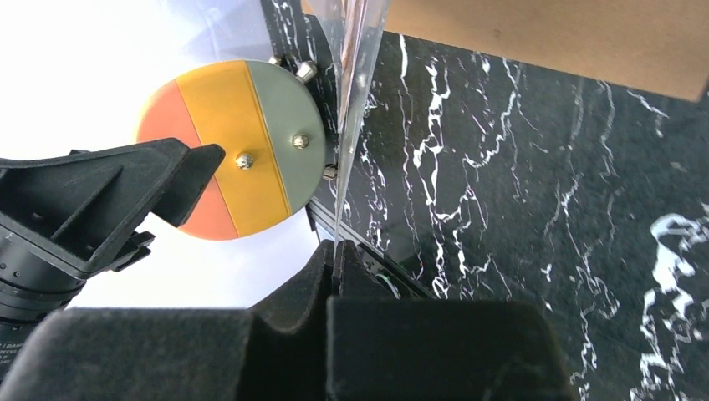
[request] Which is the far one, pixel (641, 349) or pixel (77, 142)?
[reply] pixel (77, 142)
[request] Taking depth into account, what's the distance between pixel (77, 142) and pixel (641, 349) (centimeters)?
[reply] 69.5 cm
[request] Compare the depth of pixel (616, 96) and pixel (183, 359). Which is farther?
[reply] pixel (616, 96)
